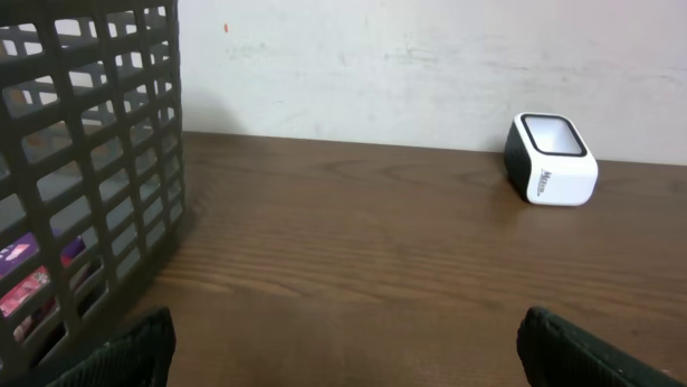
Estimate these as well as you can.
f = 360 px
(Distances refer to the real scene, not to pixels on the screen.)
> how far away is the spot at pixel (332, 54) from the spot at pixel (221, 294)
37.9 centimeters.
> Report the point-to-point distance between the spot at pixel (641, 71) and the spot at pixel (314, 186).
51.9 centimeters.
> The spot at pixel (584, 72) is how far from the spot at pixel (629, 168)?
18.1 centimeters.
